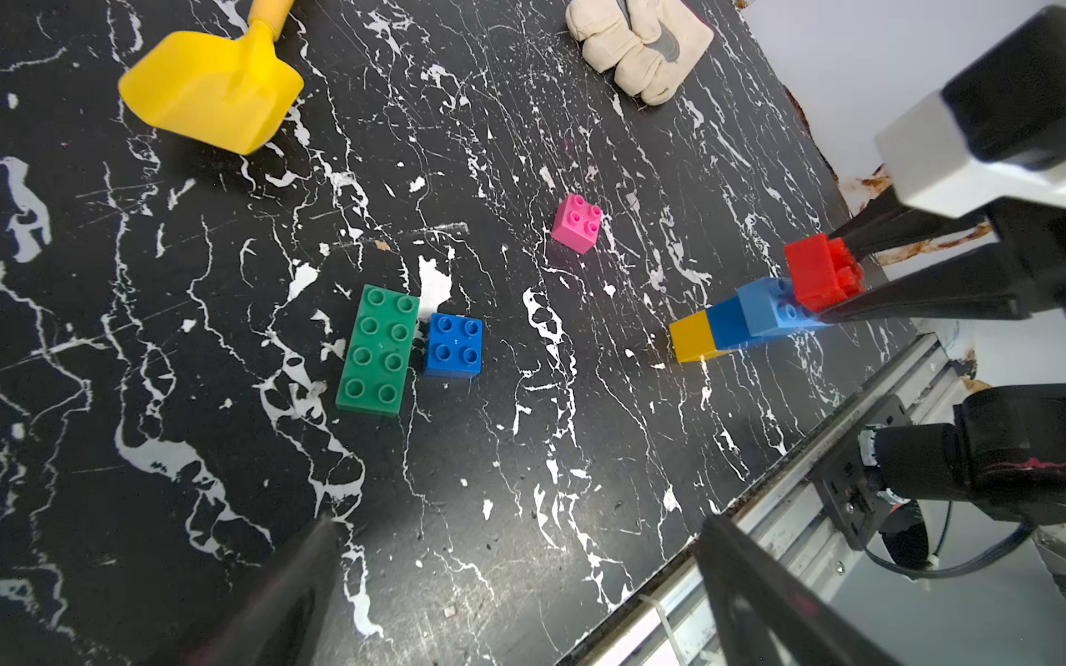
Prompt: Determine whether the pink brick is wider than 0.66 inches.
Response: Yes.

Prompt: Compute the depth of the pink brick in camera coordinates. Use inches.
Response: About 11.1 inches.

